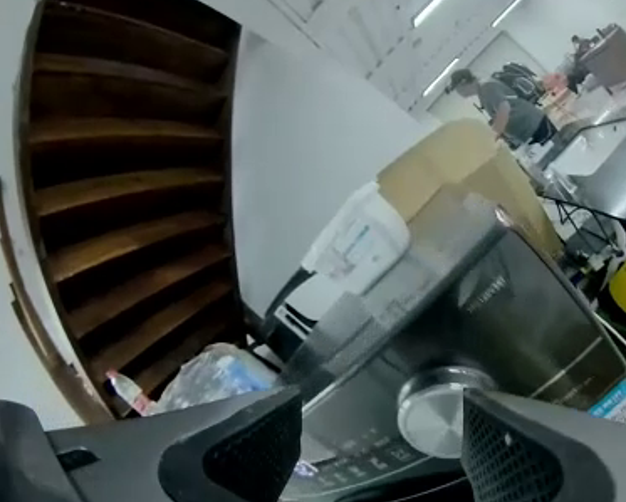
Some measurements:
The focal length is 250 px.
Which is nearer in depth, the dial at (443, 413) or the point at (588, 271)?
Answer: the dial at (443, 413)
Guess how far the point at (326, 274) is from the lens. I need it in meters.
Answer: 0.386 m
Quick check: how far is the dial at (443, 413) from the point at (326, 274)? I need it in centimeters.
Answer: 28.4 cm
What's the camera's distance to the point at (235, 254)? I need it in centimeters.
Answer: 196.6 cm
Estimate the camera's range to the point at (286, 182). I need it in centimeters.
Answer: 169.2 cm
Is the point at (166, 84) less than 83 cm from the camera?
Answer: no
